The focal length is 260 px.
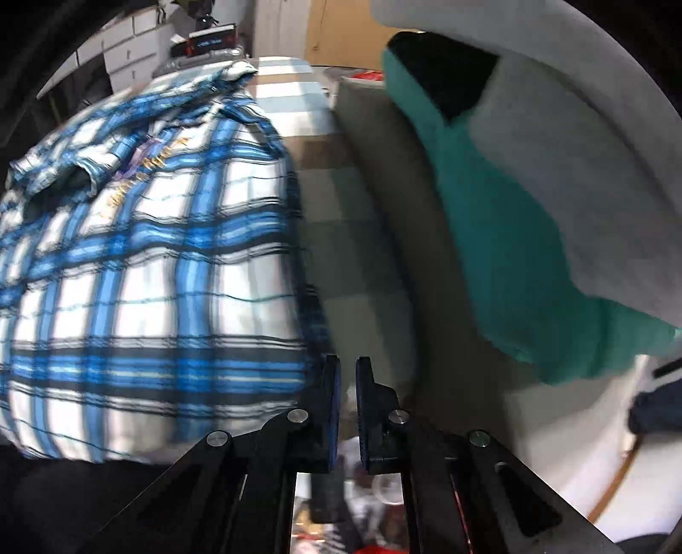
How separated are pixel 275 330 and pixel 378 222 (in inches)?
4.83

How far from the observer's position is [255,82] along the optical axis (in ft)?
1.046

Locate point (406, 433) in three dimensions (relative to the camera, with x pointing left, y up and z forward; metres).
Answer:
(-0.017, -0.041, 0.069)

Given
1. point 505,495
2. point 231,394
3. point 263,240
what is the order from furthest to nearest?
point 263,240 > point 231,394 > point 505,495

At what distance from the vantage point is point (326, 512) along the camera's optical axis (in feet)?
0.374

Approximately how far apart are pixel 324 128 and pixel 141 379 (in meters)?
0.311

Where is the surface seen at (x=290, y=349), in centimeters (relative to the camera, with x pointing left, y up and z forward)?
(3.5, -3.3, 15.3)

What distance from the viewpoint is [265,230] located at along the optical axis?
183mm

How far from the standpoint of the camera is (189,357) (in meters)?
0.137

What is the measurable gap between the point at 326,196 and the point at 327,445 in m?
0.199

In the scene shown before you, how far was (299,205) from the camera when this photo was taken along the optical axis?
20.1 cm

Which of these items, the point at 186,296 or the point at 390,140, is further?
the point at 390,140

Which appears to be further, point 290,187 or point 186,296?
point 290,187

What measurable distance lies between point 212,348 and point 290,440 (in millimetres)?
100

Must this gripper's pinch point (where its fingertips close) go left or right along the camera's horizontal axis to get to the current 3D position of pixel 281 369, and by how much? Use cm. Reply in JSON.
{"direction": "left", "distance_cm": 4.0}

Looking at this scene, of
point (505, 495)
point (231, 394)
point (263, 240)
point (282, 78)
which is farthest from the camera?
point (282, 78)

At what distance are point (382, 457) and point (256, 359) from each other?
0.104 m

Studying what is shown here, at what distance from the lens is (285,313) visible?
162 mm

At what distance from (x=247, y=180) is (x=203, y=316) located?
122mm

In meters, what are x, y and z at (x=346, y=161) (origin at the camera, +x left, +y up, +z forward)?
(0.002, 0.135, 0.247)

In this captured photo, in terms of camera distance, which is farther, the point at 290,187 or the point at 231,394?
the point at 290,187

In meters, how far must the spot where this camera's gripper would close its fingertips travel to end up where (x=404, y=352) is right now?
0.055

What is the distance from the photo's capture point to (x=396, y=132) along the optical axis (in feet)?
0.617

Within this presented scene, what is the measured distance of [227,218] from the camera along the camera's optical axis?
182 mm

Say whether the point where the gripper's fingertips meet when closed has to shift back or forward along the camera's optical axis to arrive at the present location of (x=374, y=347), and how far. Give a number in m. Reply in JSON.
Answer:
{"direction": "forward", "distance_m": 0.039}

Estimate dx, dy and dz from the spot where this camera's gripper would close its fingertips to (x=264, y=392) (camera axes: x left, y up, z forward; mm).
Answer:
(49, -20, 10)

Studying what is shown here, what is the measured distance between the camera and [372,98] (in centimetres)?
21.0
